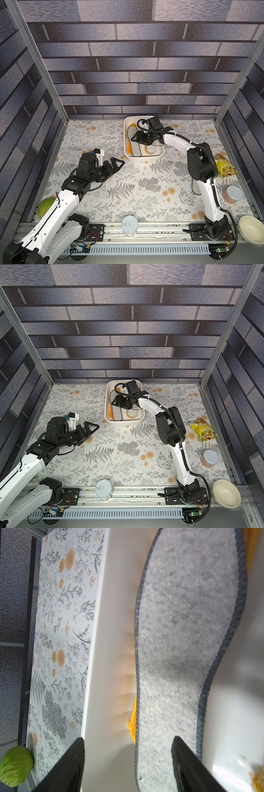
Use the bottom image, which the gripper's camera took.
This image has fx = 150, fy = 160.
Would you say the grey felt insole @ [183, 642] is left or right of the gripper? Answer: right
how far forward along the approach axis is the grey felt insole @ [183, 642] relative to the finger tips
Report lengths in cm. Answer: around 4.7 centimetres
